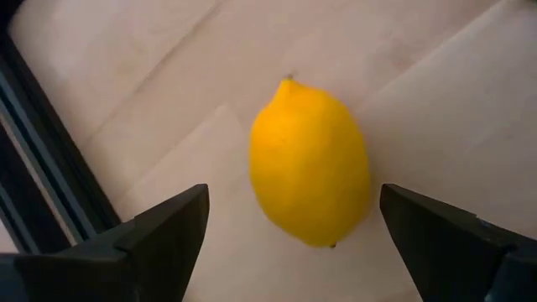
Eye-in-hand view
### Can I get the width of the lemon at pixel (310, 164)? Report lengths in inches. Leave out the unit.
2.2

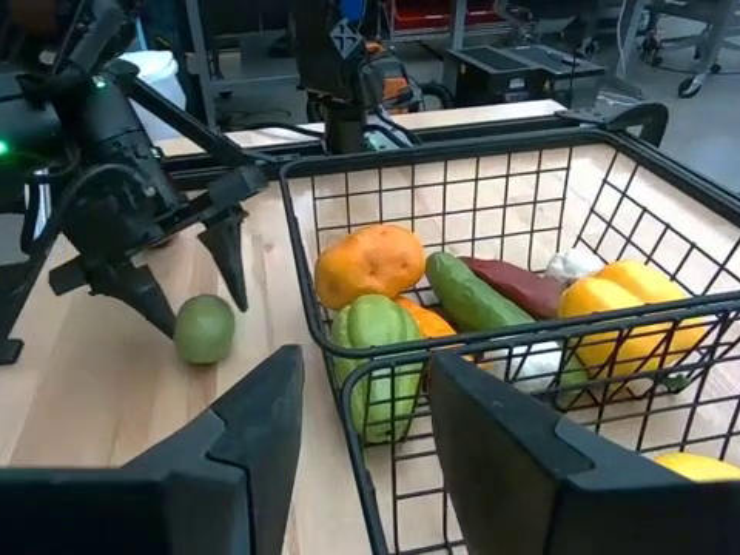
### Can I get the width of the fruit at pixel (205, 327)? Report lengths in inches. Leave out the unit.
1.8

